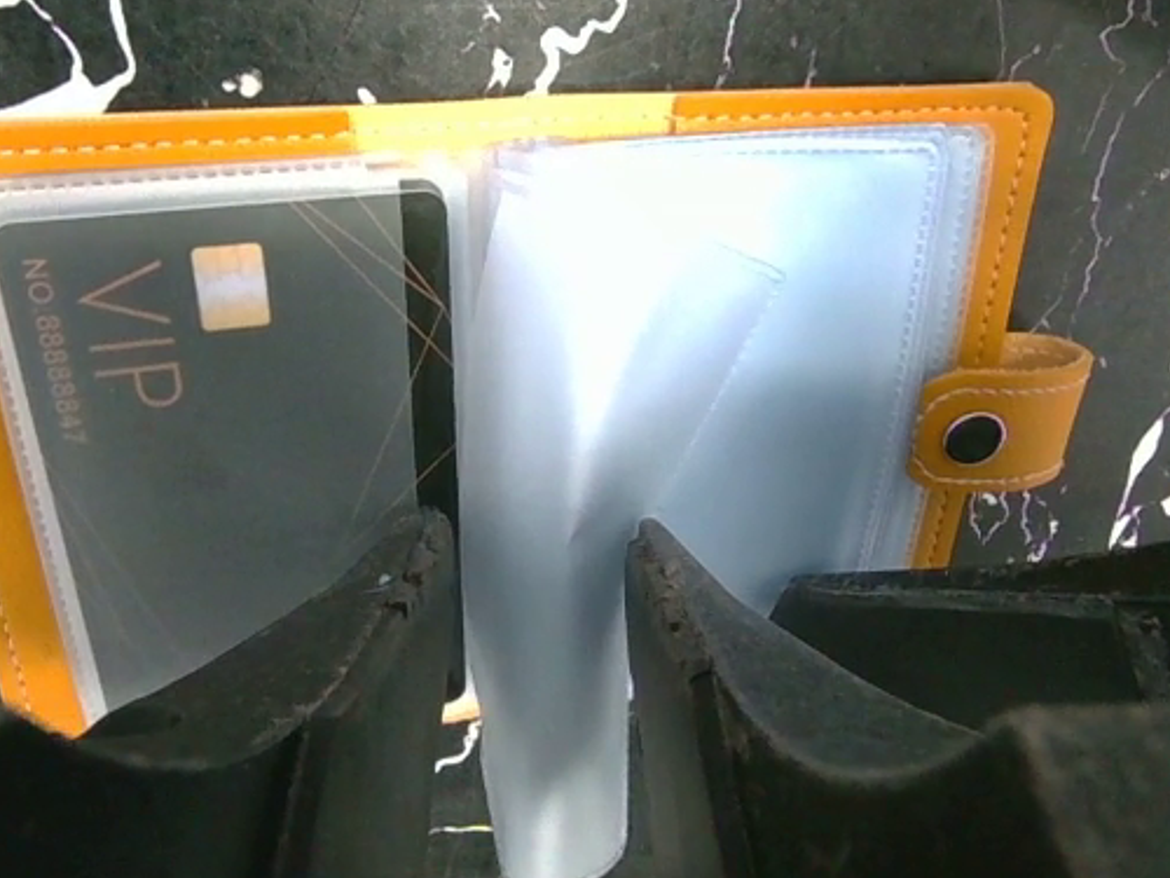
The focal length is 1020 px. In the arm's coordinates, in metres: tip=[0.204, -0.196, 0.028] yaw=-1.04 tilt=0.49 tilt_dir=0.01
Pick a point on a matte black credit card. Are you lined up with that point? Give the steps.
Matte black credit card: at (228, 338)
Spot straight below the gripper: (534, 533)
Gap right in the picture ≈ -0.039 m
Gap up in the picture ≈ 0.034 m
Picture right, in the arm's axes = (cos(yaw), sin(yaw)) = (cos(-1.04), sin(-1.04)) = (0.506, -0.862)
Picture up, in the arm's axes = (-sin(yaw), cos(yaw)) = (0.862, 0.506)
Move = gap right × picture right + gap up × picture up = -0.039 × (0.506, -0.862) + 0.034 × (0.862, 0.506) = (0.010, 0.051) m
Goal = tip + move = (0.204, -0.196) + (0.010, 0.051) = (0.214, -0.145) m
Length of the move = √(0.010² + 0.051²) = 0.052 m
Lined up (within 0.02 m)? 0.052 ≥ 0.02, so no
